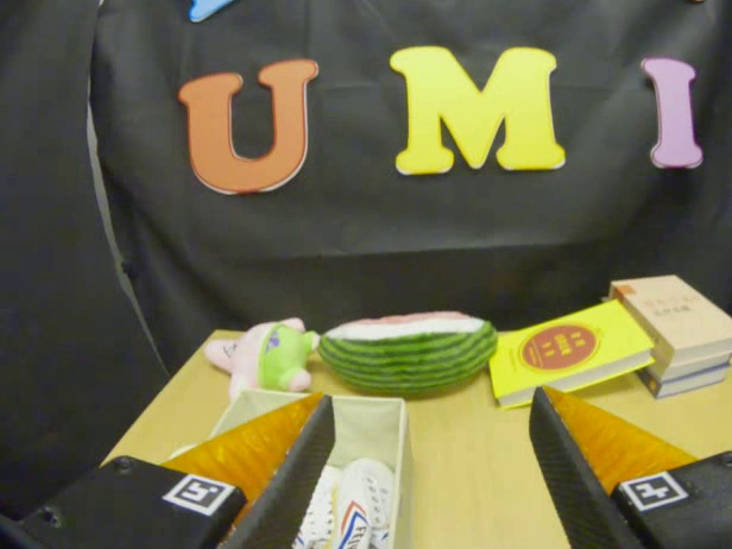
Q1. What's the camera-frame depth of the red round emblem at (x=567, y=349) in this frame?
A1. I'd say 0.565 m.

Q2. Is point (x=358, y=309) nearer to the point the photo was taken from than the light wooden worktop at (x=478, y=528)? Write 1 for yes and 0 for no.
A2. 0

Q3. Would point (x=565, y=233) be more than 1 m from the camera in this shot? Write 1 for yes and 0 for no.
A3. 0

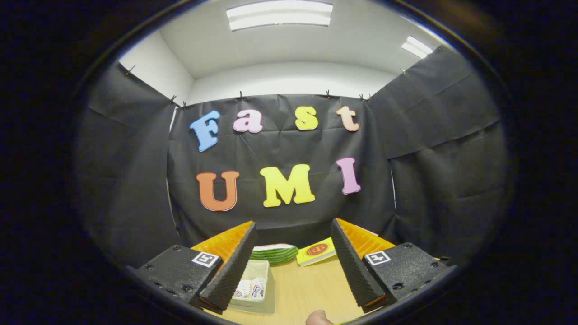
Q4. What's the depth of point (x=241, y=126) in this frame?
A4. I'd say 1.020 m.

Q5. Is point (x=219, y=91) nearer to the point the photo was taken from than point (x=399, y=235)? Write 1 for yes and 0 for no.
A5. 0

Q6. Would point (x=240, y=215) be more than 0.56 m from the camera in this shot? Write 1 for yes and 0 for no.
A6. 1

